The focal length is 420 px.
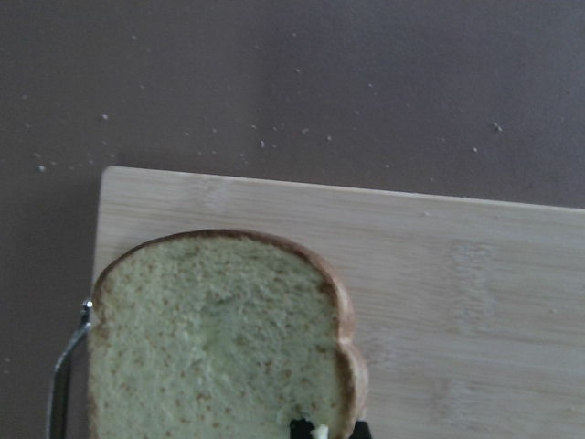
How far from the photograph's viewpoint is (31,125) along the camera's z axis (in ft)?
0.692

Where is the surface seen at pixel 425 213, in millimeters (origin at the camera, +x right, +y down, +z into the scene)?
(55, -2, 177)

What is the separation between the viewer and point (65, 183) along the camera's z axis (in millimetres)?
209

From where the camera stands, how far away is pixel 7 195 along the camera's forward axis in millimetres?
212

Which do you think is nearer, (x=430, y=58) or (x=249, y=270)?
(x=249, y=270)

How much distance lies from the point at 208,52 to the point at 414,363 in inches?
6.60

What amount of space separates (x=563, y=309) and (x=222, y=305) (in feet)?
0.446

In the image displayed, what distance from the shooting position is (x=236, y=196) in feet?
0.607

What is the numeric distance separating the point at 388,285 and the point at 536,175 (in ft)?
0.267

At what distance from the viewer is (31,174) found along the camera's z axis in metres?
0.211

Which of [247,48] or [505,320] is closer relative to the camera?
[505,320]

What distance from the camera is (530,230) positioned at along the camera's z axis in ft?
0.567

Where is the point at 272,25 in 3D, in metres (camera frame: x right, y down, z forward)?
(-0.010, -0.090, 0.198)

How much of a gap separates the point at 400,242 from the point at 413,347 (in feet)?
0.142

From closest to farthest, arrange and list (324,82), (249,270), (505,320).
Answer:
1. (249,270)
2. (505,320)
3. (324,82)

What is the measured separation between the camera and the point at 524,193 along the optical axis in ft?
0.607

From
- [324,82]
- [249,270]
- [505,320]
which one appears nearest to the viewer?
[249,270]

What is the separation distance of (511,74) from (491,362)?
0.124 meters

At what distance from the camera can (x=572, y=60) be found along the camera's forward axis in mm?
183

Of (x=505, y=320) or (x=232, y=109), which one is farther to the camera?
(x=232, y=109)

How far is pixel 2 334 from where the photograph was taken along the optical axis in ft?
0.694

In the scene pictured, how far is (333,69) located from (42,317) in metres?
0.186

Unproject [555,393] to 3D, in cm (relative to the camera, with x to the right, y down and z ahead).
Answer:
(10.5, 7.1, 17.0)
